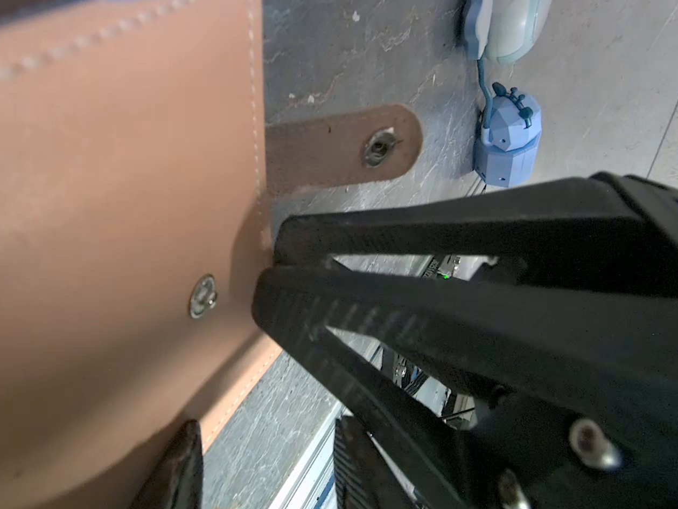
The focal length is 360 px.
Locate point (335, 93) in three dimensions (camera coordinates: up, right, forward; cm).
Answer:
(5.7, -0.3, 13.6)

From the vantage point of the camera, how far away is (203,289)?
0.08 metres

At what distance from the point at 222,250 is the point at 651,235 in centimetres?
8.9

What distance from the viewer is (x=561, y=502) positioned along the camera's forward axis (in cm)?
7.8

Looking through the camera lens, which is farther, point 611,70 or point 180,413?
point 611,70

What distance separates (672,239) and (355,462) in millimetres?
75

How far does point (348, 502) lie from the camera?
0.08 metres

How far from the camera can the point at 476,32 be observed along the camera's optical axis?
0.841 feet

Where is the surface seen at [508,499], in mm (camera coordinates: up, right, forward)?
(-46, 33, 83)

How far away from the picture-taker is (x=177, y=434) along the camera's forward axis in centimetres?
8.5

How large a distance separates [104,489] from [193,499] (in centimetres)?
2.0

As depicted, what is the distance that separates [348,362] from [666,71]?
573mm

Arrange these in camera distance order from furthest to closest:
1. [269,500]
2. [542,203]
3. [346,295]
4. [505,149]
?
[505,149] → [269,500] → [542,203] → [346,295]

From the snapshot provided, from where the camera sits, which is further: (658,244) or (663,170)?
(663,170)

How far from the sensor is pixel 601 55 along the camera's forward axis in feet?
1.61

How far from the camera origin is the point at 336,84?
13.5cm

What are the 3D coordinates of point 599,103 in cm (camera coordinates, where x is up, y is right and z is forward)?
(17.7, 31.3, 51.3)

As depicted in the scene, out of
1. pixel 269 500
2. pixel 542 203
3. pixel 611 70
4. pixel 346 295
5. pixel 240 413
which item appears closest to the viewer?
pixel 346 295

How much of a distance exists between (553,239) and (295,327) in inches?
2.42

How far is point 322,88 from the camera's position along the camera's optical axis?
0.13 metres

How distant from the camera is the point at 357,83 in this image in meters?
0.15

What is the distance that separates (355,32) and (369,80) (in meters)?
0.02
